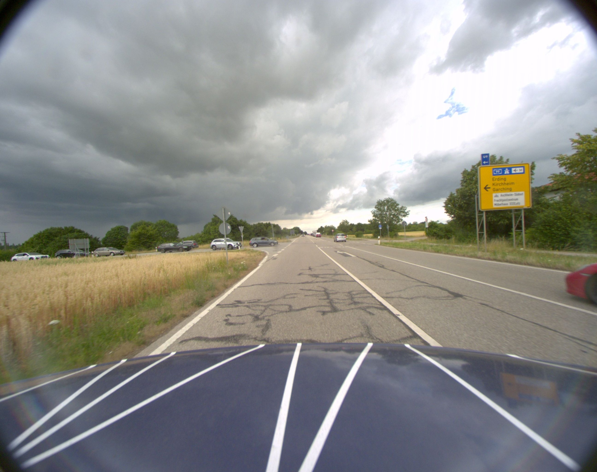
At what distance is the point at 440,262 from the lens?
10113 millimetres

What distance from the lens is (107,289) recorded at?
5.05 meters

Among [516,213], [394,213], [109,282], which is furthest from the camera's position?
[394,213]

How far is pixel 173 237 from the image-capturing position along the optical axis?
182 ft

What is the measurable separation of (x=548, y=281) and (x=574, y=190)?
43.7 feet

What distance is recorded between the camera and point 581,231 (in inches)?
476

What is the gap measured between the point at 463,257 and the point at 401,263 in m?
4.08

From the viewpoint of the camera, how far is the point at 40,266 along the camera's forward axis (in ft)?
33.5

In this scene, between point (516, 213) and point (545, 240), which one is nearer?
point (545, 240)

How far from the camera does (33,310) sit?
12.6 ft

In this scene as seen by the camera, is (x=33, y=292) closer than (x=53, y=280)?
Yes

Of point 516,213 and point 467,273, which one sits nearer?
point 467,273

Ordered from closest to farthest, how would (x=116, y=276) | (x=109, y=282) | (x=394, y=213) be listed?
(x=109, y=282) < (x=116, y=276) < (x=394, y=213)

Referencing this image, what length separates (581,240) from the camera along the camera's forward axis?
1208 cm

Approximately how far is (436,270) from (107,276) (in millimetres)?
11397

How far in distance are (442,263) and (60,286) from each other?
13159 mm

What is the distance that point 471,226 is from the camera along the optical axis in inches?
909

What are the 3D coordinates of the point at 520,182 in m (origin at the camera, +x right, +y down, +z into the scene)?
(11.74, -2.94, 11.14)

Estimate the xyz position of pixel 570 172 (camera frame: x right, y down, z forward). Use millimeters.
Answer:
(17395, -4209, 13466)

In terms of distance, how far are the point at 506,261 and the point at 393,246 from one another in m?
11.6

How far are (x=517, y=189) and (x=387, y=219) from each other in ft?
108

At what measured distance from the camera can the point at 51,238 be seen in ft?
174

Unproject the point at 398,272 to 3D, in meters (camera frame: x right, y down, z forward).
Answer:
(3.83, 1.34, 8.15)
